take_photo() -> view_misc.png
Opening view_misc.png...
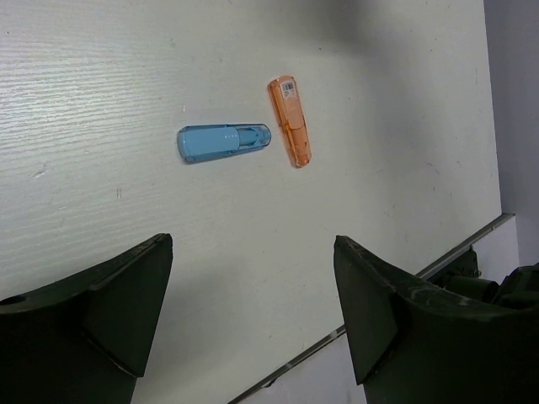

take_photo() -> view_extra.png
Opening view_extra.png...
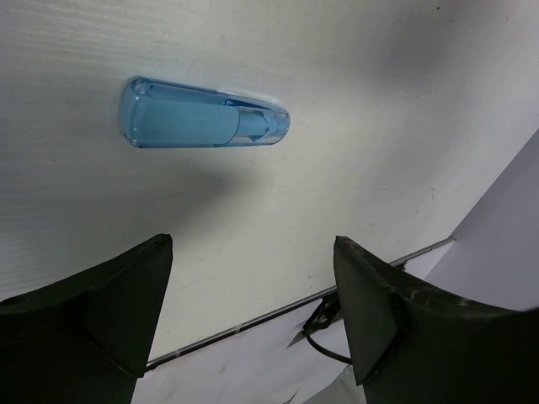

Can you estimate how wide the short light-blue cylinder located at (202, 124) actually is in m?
0.026
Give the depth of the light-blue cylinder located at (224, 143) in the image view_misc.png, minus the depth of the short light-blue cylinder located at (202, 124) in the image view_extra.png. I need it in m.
0.125
